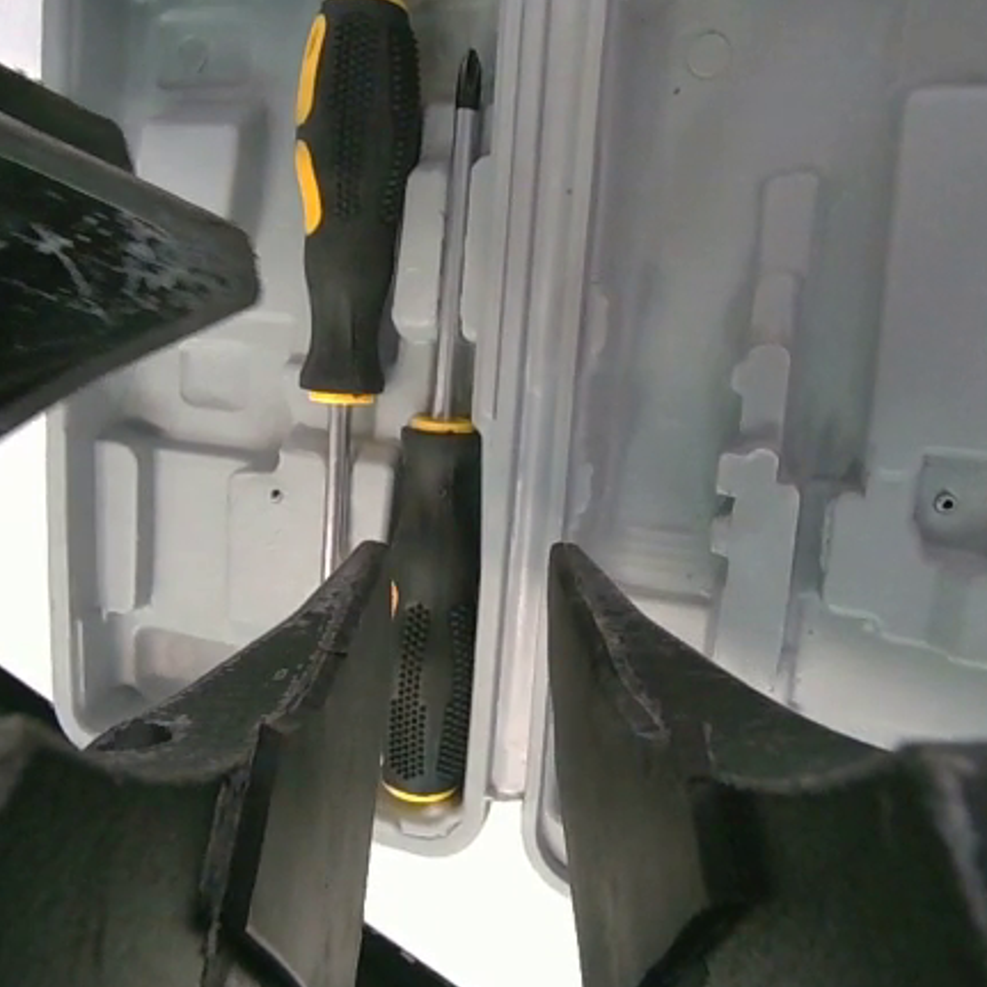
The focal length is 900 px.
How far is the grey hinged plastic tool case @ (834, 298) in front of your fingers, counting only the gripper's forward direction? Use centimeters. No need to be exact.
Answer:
Approx. 5 cm.
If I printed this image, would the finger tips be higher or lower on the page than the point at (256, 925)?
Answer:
The finger tips are higher in the image.
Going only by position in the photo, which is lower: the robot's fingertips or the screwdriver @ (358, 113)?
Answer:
In the photo, the robot's fingertips appear lower than the screwdriver @ (358, 113).
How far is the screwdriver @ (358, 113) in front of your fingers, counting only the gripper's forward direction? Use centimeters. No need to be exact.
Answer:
Approx. 9 cm.
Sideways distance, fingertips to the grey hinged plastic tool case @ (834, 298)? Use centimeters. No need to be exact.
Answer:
Looks like 7 cm to the right.
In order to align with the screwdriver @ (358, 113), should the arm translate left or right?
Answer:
The answer is left.
